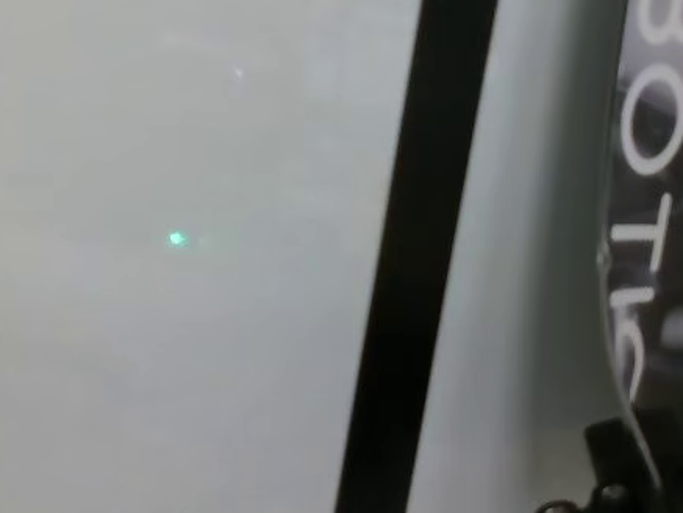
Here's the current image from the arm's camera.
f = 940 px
Input: need distance pixel column 346, row 100 to pixel column 582, row 301
Give it in cm. Reply in plain English.
Output: About 6.5 cm, straight-line.
Input: In the actual world, pixel column 600, row 46 is how far from pixel column 49, row 10 in cm? Reply in plain English.
Output: My estimate is 9.8 cm.
Input: What is the depth value of pixel column 582, row 301 in cm? Reply in plain English.
Output: Depth: 19.1 cm.
Input: What's the distance between pixel column 319, row 104 and pixel column 77, row 19 in cm? Reply in plain English.
Output: 4.2 cm
Input: What's the range from the camera to pixel column 319, row 104 in cm? Reply in plain English.
Output: Around 16.6 cm.
